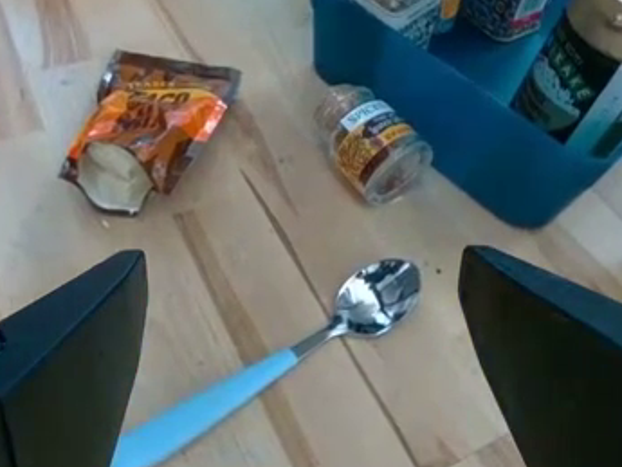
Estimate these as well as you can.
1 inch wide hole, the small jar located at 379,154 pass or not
nope
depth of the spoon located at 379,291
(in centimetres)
25.8
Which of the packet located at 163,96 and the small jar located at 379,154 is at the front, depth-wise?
small jar
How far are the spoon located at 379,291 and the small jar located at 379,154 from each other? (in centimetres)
6.6
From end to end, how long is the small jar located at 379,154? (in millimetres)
61
